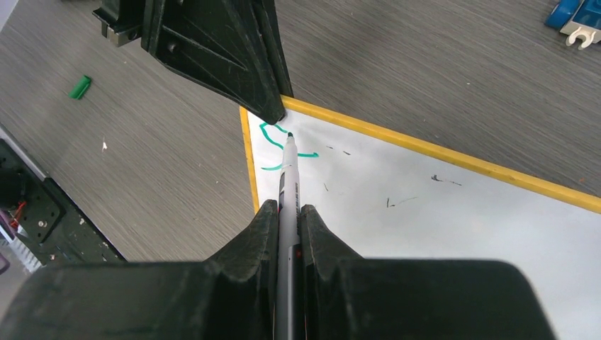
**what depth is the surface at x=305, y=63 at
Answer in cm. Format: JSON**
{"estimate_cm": 37.4}

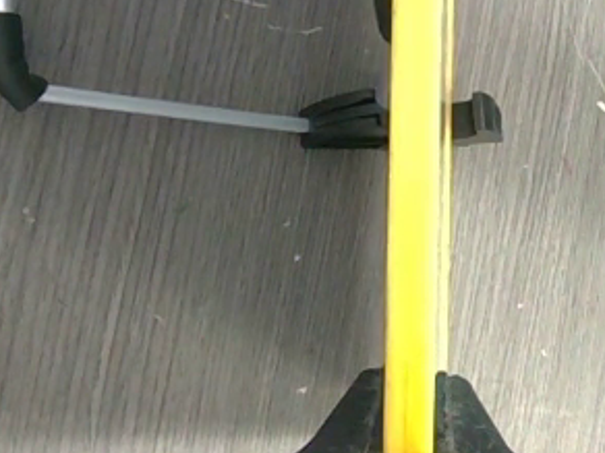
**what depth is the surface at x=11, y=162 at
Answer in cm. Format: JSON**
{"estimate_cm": 26.2}

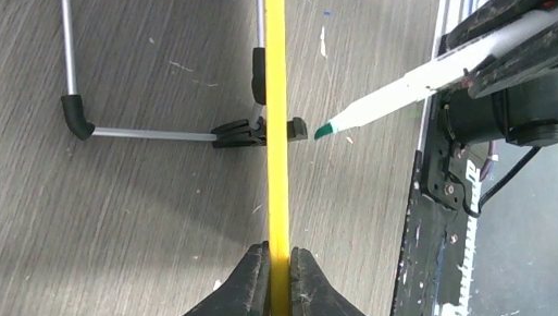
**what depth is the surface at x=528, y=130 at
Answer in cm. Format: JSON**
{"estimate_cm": 43.8}

